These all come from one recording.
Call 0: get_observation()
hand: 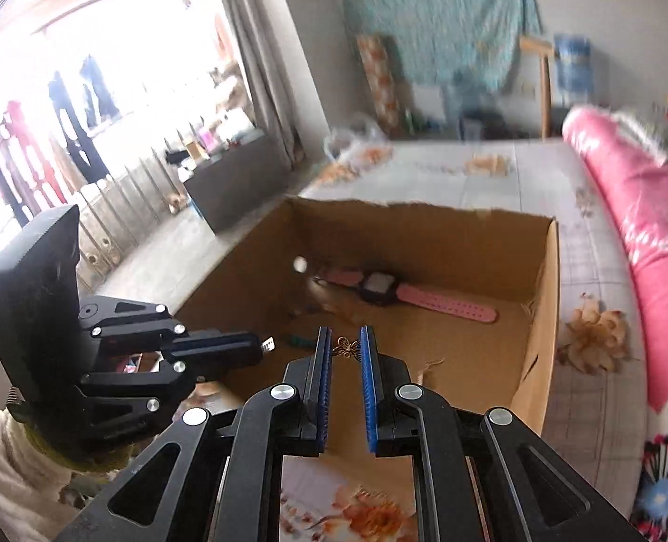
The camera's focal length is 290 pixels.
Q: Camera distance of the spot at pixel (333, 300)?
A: Roughly 33.8 centimeters.
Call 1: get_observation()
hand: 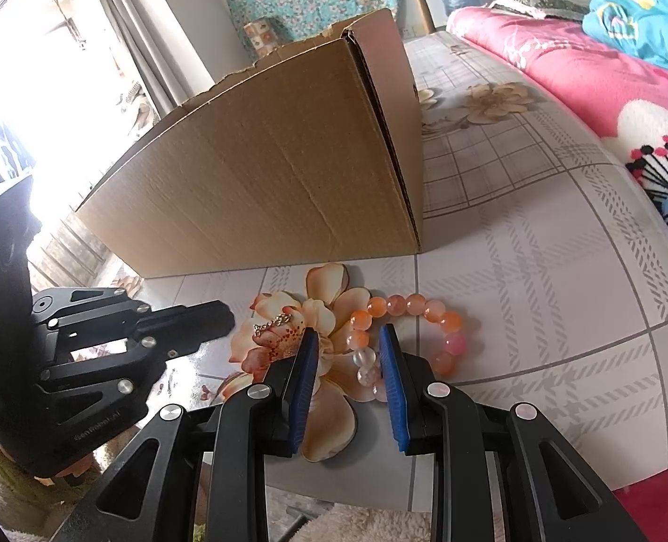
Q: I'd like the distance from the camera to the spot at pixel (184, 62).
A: Roughly 128.0 centimeters.
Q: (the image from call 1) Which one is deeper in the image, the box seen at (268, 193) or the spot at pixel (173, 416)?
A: The box seen at (268, 193).
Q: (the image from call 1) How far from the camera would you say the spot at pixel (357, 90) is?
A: Roughly 7.5 centimeters.
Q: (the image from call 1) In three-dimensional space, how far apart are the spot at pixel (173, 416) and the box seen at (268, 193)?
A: Roughly 9.6 centimeters.
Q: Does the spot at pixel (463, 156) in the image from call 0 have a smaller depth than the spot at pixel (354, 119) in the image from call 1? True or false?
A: False.
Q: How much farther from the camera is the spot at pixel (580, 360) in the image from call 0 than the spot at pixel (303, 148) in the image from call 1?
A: 7.8 centimeters.
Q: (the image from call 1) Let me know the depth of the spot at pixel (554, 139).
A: Roughly 12.2 centimeters.
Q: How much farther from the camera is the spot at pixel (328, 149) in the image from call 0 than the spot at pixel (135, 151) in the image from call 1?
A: 143.1 centimeters.
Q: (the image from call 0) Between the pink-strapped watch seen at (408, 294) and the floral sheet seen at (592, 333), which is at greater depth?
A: The pink-strapped watch.
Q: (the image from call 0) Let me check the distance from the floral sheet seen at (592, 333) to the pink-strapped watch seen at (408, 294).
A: Roughly 20.2 centimeters.
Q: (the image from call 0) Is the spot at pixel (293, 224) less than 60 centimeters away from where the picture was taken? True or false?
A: True.
